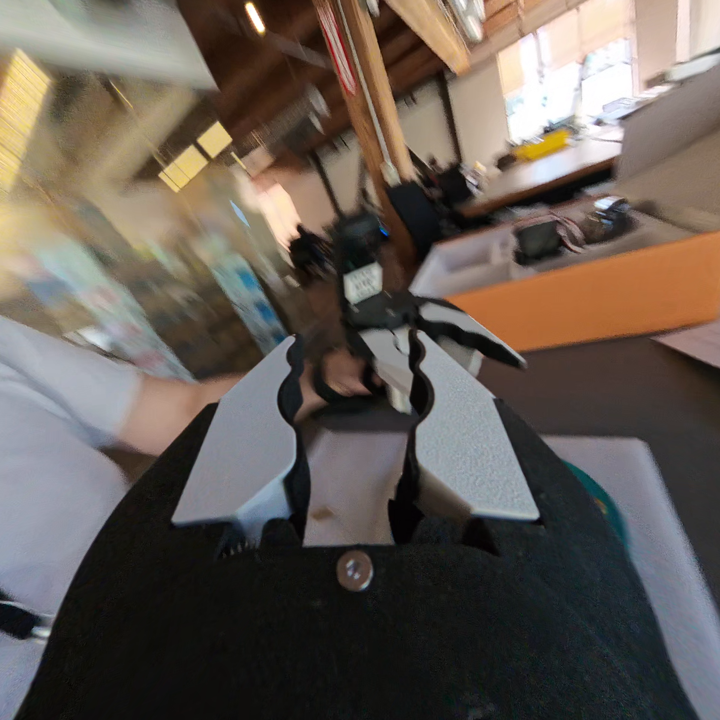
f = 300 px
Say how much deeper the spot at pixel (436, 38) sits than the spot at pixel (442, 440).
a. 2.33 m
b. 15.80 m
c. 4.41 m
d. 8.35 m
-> c.
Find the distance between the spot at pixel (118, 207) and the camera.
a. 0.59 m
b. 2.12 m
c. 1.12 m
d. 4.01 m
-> b.
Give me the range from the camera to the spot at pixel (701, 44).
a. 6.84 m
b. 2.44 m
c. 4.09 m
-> c.
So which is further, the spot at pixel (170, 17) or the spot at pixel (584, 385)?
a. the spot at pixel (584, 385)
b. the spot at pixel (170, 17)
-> b.
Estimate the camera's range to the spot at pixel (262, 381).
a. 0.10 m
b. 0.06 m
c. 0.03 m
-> a.
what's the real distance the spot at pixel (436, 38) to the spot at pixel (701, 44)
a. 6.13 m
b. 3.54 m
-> b.
